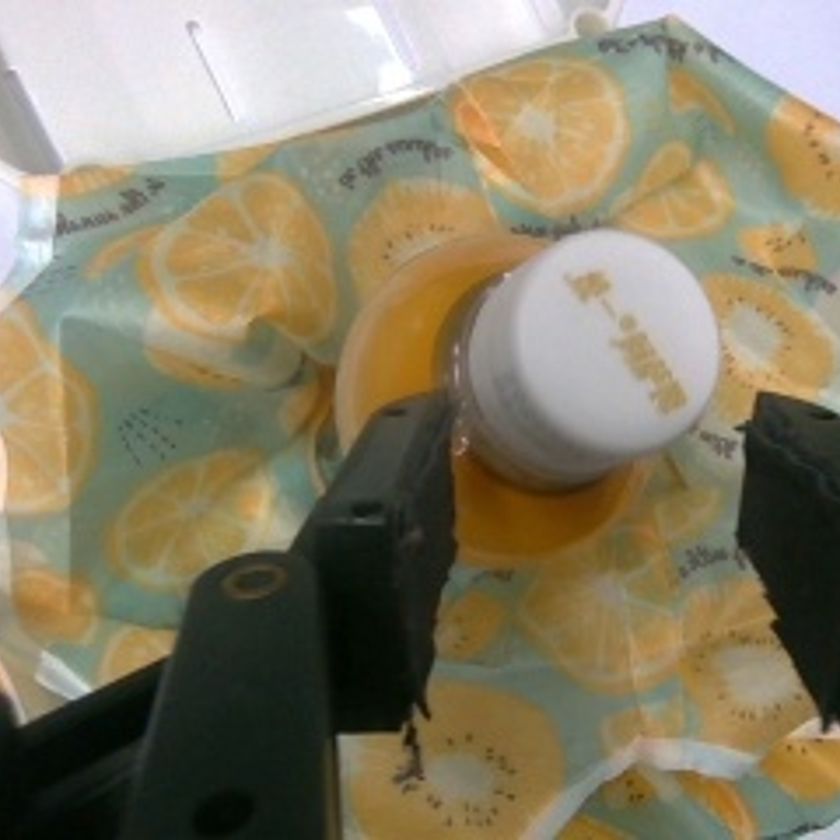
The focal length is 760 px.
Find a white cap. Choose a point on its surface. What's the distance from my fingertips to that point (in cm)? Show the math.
Where the fingertips would meet: pixel (583, 478), depth ≈ 11.2 cm
White cap: pixel (617, 351), depth ≈ 9.3 cm
Ahead = object depth - fingertip depth = 9.3 - 11.2 = -1.9 cm
Right of the fingertips ≈ 0.3 cm
Down from the fingertips ≈ -1.7 cm
Straight-line distance = √(ahead² + right² + down²) = √((-1.9)² + 0.3² + (-1.7)²) = 2.6 cm
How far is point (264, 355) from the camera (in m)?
0.170
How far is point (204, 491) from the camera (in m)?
0.217
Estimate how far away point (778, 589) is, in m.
0.095
